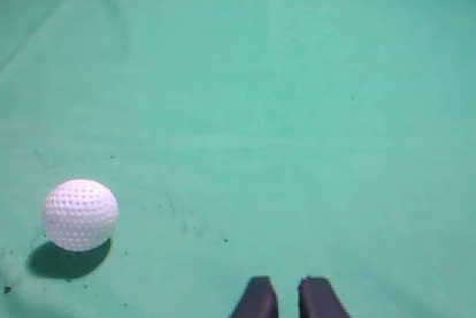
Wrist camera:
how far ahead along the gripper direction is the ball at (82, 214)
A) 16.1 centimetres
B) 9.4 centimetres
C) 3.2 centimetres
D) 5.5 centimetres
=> A
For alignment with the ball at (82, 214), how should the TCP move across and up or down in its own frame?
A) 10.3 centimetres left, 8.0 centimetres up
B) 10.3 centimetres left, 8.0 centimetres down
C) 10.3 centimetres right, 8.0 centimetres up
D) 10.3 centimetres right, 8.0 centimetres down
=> B
